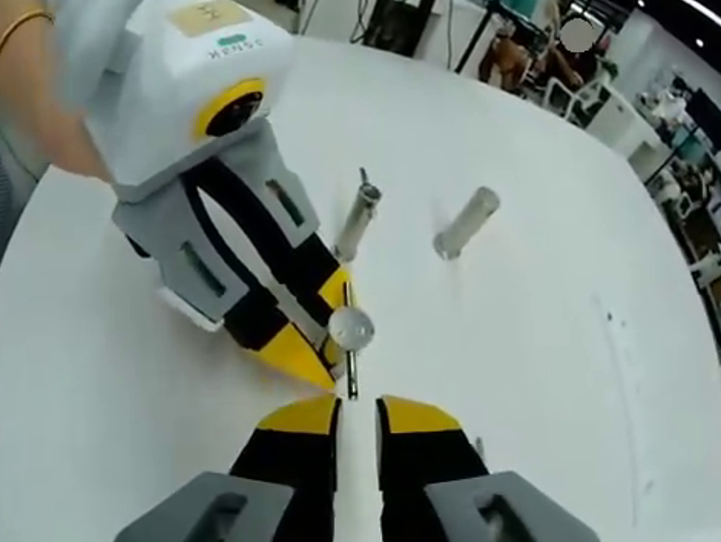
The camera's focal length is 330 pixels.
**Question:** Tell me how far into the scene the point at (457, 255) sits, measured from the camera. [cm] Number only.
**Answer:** 25.6

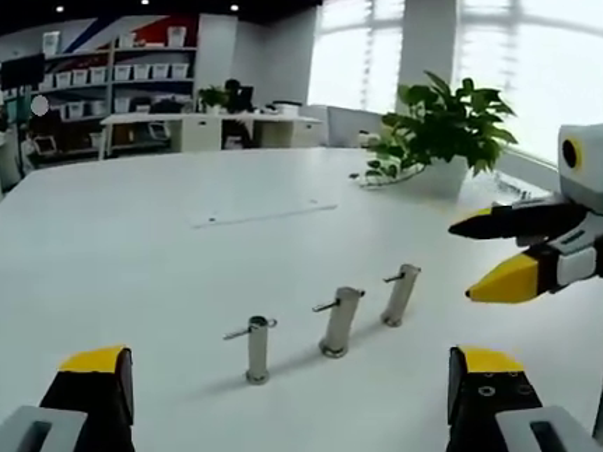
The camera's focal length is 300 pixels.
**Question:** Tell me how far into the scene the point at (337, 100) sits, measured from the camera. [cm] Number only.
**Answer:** 381.4

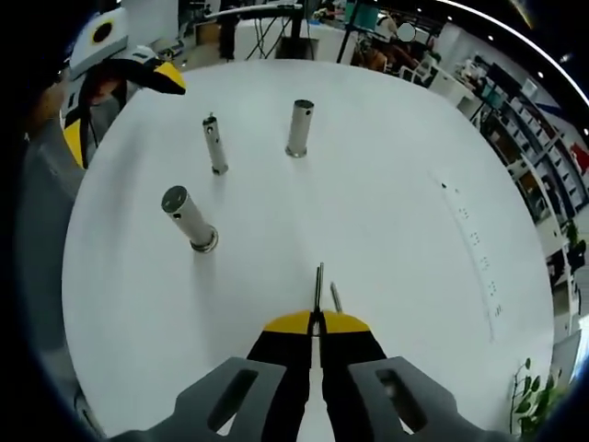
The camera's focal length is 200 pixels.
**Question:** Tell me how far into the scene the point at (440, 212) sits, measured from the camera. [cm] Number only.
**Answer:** 21.8

